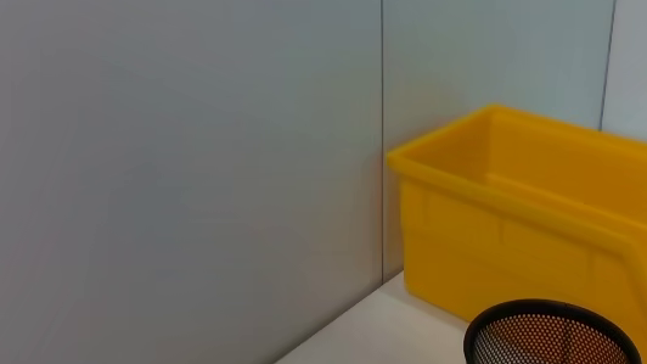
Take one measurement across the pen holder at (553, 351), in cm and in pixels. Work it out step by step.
Real size ~ 8.1 cm
Edges: (463, 349), (636, 349)
Size in pixels = 636 - 463 = 173 px
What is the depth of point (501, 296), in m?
0.506
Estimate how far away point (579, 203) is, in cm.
58.6
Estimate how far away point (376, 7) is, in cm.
51.2
